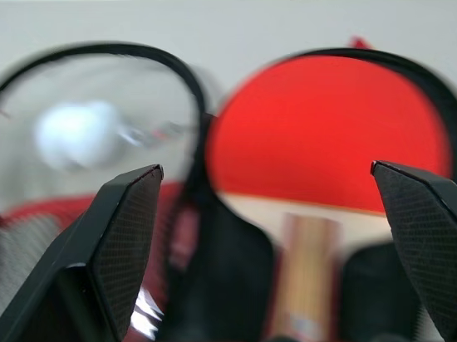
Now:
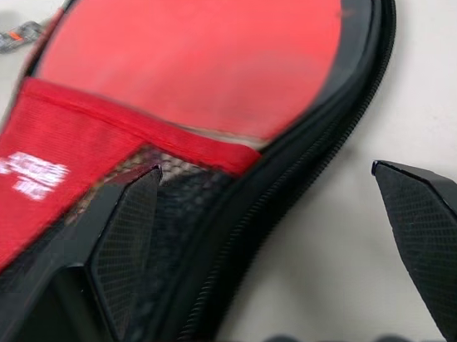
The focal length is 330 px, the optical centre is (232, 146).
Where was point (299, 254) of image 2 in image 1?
hidden
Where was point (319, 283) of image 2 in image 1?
out of view
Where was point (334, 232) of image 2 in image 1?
out of view
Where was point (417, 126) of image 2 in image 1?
out of view
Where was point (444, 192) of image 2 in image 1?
on the gripper
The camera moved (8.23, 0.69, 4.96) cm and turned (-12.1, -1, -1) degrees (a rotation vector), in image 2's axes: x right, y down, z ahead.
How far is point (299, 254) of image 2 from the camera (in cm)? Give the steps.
In image 1: hidden, so can't triangulate
Depth by eye: about 11.7 cm
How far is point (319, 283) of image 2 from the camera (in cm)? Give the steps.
In image 1: out of view, so can't triangulate
Depth by eye: about 11.2 cm
